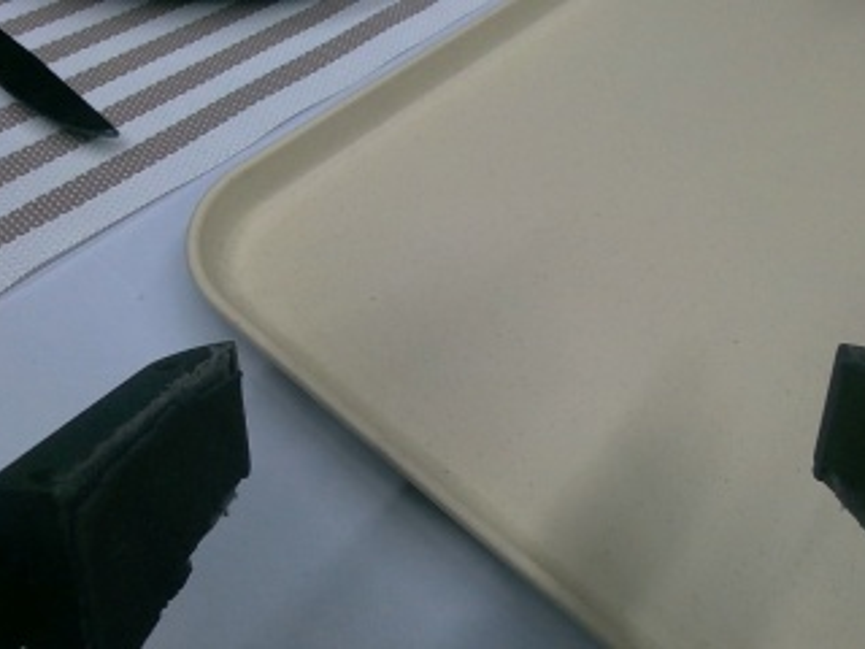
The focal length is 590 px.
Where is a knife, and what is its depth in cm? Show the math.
Pixel: (17, 71)
Edge pixels: (0, 85), (29, 52)
Apparent size = √((29 − 0)² + (85 − 52)²) = 44 px
Actual size ≈ 1.5 cm
Distance from the camera = focal length × actual size / apparent size = 590 × 1.5 / 44 = 20.1 cm
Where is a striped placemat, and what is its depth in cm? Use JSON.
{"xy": [206, 71], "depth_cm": 20.7}
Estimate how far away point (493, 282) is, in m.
0.163
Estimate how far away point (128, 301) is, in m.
0.153
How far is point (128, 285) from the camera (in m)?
0.155
